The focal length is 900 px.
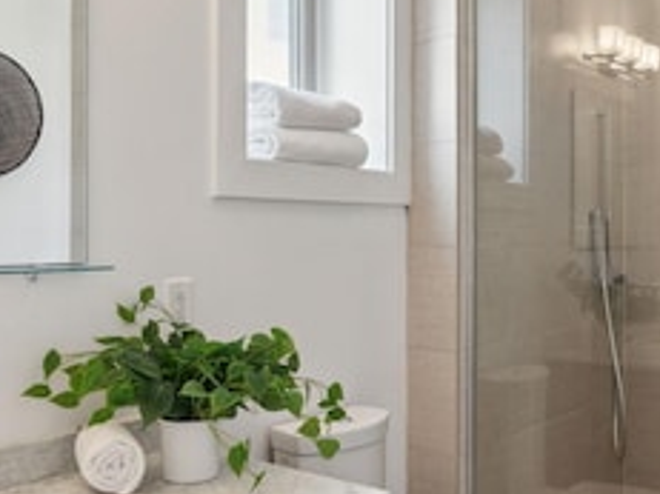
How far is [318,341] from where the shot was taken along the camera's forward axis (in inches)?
87.6

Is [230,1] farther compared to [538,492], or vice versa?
[538,492]

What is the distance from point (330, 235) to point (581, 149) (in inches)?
33.3

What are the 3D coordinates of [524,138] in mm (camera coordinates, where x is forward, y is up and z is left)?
(2525, 308, -553)

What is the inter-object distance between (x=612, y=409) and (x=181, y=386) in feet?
5.32

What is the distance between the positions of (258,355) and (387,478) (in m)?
0.85

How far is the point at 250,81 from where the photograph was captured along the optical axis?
7.18 ft

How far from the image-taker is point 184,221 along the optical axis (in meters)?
1.90

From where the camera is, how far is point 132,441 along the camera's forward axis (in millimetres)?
1605

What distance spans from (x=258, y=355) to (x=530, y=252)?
115 cm

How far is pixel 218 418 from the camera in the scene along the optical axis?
1.62 metres

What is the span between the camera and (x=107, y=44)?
1.76m

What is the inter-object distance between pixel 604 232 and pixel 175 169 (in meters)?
1.37

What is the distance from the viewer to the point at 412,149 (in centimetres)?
252

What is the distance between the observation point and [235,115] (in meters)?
1.97

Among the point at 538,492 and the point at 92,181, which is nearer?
the point at 92,181

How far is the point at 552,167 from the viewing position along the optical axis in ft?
8.43

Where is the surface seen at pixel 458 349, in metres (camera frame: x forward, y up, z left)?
(2.45, -0.28, -0.36)

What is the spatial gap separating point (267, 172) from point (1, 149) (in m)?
0.62

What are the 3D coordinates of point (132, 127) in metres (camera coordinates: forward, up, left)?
(1.80, 0.24, 0.39)
